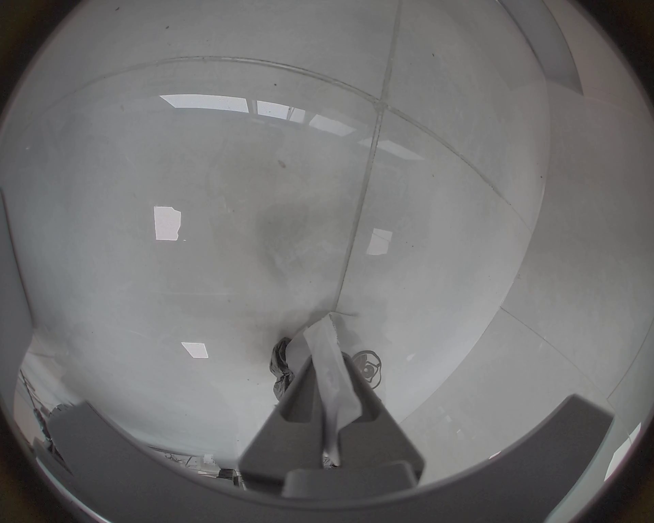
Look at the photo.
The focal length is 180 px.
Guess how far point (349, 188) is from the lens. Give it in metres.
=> About 0.097 m.
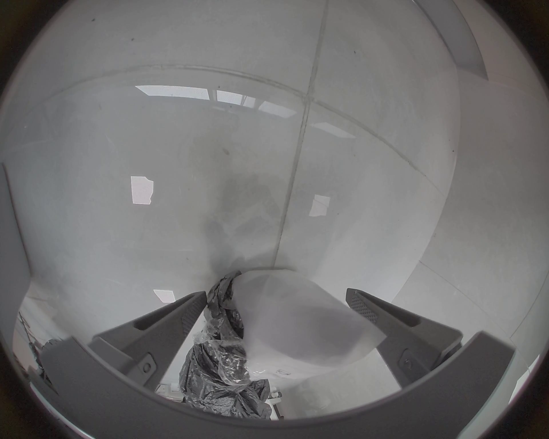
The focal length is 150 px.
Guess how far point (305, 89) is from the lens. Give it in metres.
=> About 0.085 m.
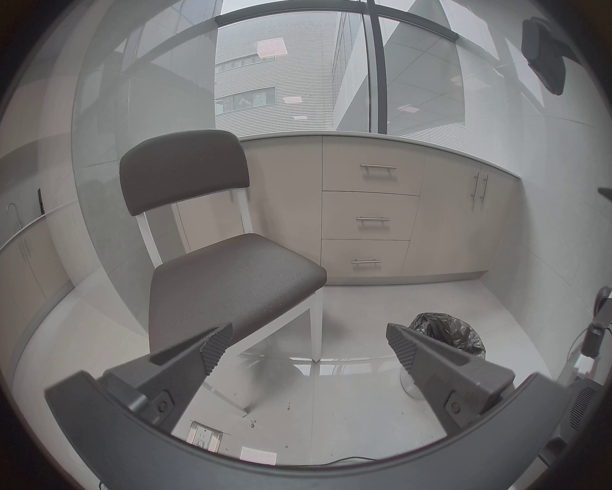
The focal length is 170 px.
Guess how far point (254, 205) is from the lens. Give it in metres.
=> About 0.715 m.
